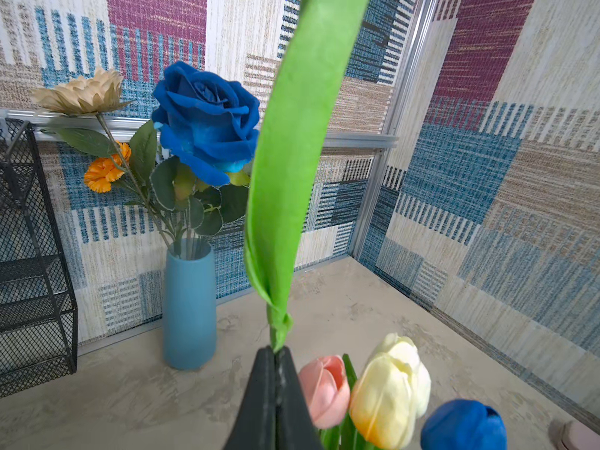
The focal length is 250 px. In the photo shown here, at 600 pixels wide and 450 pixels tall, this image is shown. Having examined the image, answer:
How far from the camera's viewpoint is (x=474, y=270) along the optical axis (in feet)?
2.279

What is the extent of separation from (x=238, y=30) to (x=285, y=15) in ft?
0.328

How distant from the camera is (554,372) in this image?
61.8 cm

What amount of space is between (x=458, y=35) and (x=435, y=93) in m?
0.118

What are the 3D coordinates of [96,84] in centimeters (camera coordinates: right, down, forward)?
(-21.8, -14.0, 24.2)

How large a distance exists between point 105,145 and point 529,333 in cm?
89.7

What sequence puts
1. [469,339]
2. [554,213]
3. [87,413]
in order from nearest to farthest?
[87,413] < [554,213] < [469,339]

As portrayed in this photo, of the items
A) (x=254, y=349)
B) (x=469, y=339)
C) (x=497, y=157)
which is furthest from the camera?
(x=469, y=339)

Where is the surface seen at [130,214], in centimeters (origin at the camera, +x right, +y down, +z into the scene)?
(-31.1, -1.8, 42.8)

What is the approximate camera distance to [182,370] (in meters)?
0.445

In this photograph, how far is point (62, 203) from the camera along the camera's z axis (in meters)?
0.356

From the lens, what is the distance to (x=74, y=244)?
38.9 cm

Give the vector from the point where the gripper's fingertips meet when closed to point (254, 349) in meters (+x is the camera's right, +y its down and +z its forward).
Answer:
(-0.086, 0.190, 0.420)

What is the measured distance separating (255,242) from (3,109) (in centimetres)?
38.4

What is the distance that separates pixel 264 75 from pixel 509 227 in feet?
2.046

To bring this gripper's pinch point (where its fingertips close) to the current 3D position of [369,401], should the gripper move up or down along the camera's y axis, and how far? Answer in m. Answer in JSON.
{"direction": "down", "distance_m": 0.042}

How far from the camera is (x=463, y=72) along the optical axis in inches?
24.97

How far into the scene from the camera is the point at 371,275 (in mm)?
836

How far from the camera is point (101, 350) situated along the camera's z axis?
0.440m

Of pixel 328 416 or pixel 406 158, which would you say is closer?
pixel 328 416

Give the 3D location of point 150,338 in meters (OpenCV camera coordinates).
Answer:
(-0.303, 0.214, 0.483)

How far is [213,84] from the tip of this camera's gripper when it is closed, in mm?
137

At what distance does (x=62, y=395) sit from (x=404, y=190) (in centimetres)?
88.3

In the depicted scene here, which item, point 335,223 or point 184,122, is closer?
point 184,122

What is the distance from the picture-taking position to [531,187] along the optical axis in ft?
1.916

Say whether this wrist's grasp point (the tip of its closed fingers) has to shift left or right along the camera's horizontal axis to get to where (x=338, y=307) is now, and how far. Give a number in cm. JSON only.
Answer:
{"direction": "right", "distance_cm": 10.5}

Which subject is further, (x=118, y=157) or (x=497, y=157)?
(x=497, y=157)
